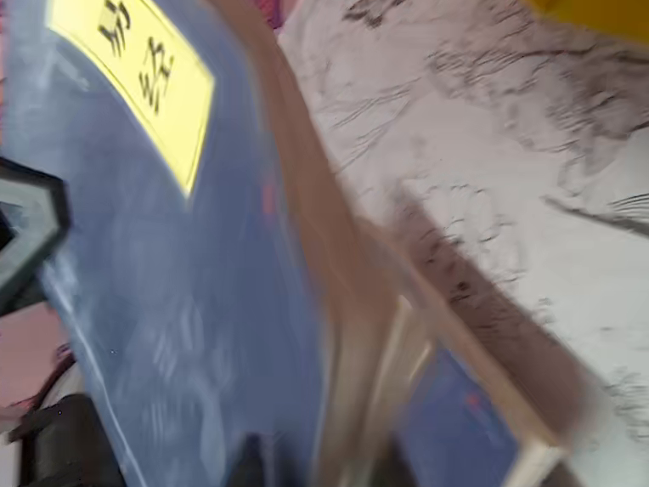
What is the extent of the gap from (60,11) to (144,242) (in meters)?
0.076

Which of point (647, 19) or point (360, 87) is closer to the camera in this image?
point (647, 19)

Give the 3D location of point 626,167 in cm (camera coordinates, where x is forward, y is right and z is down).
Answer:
(33.4, 17.5, -4.3)

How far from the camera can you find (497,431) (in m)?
0.311

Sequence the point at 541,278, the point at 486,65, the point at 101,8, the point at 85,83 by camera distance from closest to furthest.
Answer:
the point at 101,8
the point at 85,83
the point at 541,278
the point at 486,65

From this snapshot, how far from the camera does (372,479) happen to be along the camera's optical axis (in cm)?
8.9

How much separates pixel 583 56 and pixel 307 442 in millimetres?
350

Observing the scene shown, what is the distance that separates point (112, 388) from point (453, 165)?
0.986 ft

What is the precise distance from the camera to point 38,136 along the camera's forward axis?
0.206m

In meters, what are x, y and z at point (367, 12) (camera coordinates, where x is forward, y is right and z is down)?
(0.535, 0.042, -0.213)

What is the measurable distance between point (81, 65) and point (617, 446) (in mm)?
303

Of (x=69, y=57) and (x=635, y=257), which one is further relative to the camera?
(x=635, y=257)

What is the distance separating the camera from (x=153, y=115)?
14.2 centimetres

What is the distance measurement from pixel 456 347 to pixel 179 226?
24.0cm

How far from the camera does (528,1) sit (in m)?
0.369

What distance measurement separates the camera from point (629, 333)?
1.046 ft

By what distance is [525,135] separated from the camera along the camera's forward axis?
1.266 ft

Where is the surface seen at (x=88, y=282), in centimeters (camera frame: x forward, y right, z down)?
(19.4, -7.8, 1.1)

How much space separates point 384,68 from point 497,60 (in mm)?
118

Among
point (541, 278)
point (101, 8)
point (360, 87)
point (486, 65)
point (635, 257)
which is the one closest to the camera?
point (101, 8)

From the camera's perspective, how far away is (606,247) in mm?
335

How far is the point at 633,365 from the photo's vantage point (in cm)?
31.4

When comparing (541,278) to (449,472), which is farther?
(541,278)
